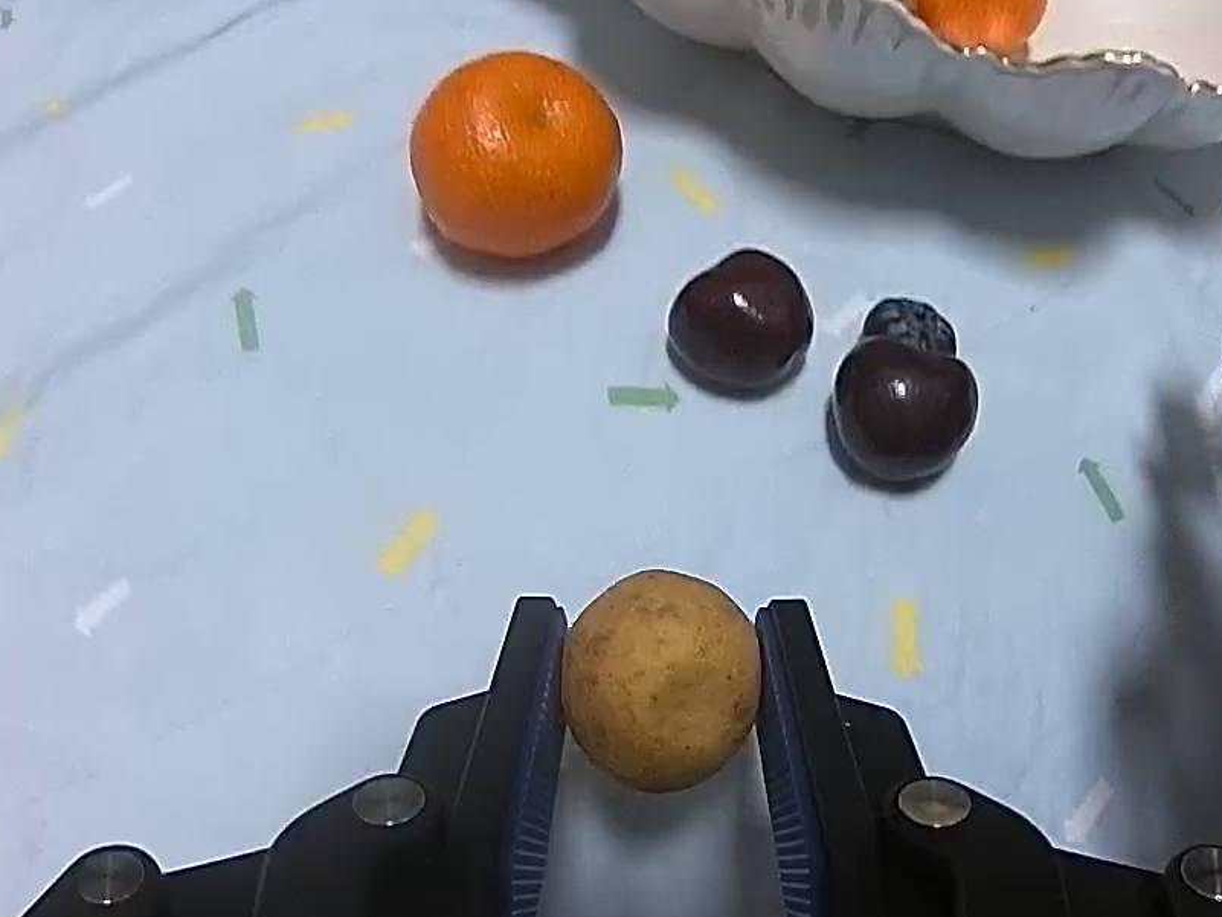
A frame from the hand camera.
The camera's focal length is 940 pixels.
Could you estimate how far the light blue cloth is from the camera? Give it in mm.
It's roughly 163 millimetres from the lens.
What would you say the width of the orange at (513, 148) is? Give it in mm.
46 millimetres or so.
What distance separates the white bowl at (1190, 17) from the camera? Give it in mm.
It's roughly 276 millimetres from the lens.
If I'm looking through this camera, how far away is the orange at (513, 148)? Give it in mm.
The orange at (513, 148) sits about 189 millimetres away.
